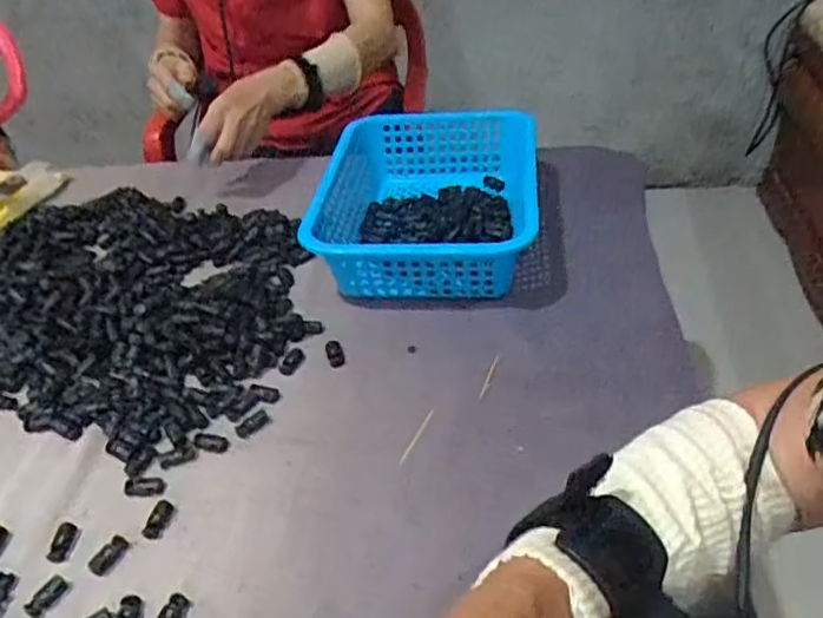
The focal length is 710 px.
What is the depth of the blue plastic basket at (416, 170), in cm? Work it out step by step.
Edge pixels: (298, 227), (539, 227)
Real span ≈ 25.4 cm
Apparent span = 539 - 298 = 241 px
Distance = focal length · real span / apparent span = 710 · 25.4 / 241 = 74.8 cm
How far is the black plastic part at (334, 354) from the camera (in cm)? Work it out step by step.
Edge pixels: (330, 340), (339, 367)
Real span ≈ 2.5 cm
Apparent span = √((339 - 330)² + (367 - 340)²) = 28 px
Distance = focal length · real span / apparent span = 710 · 2.5 / 28 = 63.4 cm
